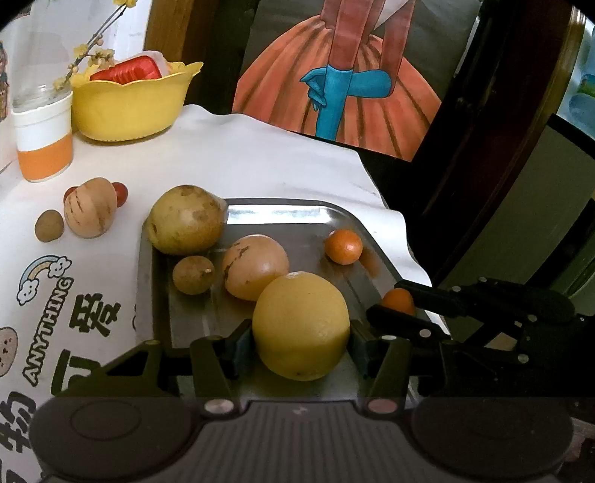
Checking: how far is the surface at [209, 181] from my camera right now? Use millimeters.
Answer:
In camera coordinates, the surface at [209, 181] has a depth of 295 mm.
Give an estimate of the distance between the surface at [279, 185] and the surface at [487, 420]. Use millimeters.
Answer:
The distance from the surface at [279, 185] to the surface at [487, 420] is 310 mm.
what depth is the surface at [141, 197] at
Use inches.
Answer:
The distance from the camera to the surface at [141, 197] is 9.6 in.
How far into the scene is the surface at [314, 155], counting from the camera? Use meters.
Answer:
The surface at [314, 155] is at a depth of 0.425 m.
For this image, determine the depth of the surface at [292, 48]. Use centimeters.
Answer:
The depth of the surface at [292, 48] is 58.4 cm.
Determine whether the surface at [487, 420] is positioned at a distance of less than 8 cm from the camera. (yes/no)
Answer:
Yes
